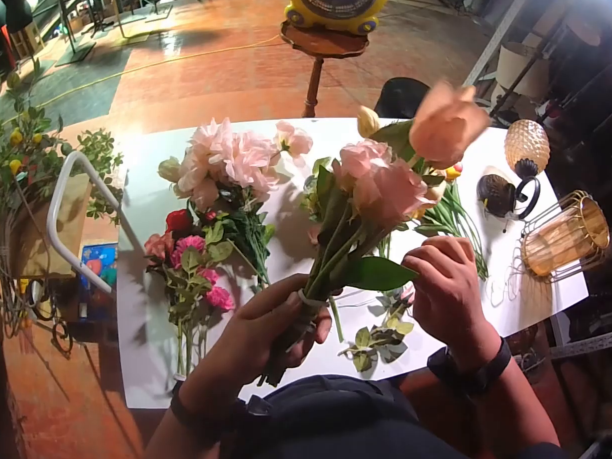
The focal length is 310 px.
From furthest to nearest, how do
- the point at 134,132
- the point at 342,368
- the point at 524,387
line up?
the point at 134,132 > the point at 342,368 > the point at 524,387

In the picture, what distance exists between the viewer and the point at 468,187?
32.68 inches

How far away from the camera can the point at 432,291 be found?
0.265 metres

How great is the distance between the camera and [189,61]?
1.896 m

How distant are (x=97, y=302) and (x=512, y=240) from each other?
4.035 feet

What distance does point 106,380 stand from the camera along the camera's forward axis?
1068 millimetres

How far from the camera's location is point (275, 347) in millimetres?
260

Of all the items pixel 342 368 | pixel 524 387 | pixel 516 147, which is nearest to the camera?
pixel 524 387

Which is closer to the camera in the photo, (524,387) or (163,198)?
(524,387)

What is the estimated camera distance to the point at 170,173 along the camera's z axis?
0.590m

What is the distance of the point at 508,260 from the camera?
2.411 feet

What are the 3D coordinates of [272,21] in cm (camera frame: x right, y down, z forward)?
(-31.8, -181.4, 223.4)

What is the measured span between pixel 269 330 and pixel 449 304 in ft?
0.555

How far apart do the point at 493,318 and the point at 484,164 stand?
50.6 cm

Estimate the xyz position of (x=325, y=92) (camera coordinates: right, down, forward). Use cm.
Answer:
(12.3, -92.6, 193.9)

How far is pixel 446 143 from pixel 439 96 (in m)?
0.031

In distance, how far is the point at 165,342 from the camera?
0.559 m

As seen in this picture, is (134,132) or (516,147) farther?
(134,132)

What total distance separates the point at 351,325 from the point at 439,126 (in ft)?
1.720

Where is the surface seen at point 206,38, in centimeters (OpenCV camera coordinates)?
(-84.1, -157.1, 208.8)

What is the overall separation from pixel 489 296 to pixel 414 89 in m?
1.438

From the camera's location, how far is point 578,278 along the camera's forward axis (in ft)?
2.430
